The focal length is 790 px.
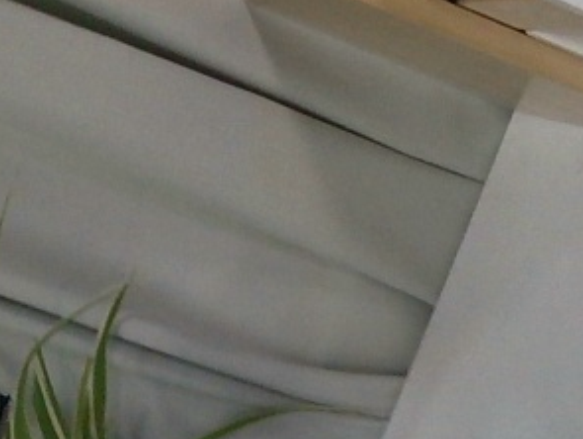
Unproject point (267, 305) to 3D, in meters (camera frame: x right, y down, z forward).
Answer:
(-0.017, 0.060, 0.553)

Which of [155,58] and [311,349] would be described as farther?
[311,349]

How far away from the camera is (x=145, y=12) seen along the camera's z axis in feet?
1.657

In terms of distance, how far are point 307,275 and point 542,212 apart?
16.3 centimetres

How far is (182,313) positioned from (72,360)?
80mm

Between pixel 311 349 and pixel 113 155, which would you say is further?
pixel 311 349

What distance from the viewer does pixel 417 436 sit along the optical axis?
53.3 centimetres

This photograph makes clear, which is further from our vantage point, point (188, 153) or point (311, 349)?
point (311, 349)

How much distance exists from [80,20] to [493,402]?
0.349 metres

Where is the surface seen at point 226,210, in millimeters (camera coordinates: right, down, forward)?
(-44, -6, 527)

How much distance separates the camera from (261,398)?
0.557 metres

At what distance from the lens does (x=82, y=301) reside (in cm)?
51.2

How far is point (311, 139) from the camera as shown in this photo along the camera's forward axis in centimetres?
53.3

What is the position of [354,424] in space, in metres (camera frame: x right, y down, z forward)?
(0.045, 0.150, 0.581)

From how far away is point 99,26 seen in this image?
50.7 cm

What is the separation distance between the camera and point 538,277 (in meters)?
0.464

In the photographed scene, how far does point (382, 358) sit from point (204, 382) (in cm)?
13.4

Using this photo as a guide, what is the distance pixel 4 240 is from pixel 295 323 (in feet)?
0.678

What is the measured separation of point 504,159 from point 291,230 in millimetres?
158

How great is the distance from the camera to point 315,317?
56.5cm

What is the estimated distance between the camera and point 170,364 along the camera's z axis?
0.534 meters
